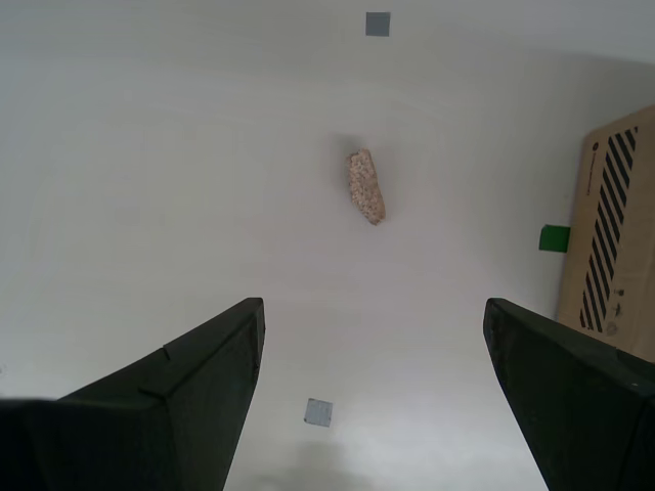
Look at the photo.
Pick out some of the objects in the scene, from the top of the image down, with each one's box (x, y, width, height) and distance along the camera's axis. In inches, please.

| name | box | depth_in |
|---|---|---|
| gray square | [365, 12, 25, 25] | 14.7 |
| brown cardboard box | [558, 106, 97, 256] | 12.4 |
| brown speckled bar | [347, 148, 39, 77] | 13.9 |
| green square | [539, 225, 31, 28] | 15.1 |
| gray square | [304, 399, 29, 29] | 15.3 |

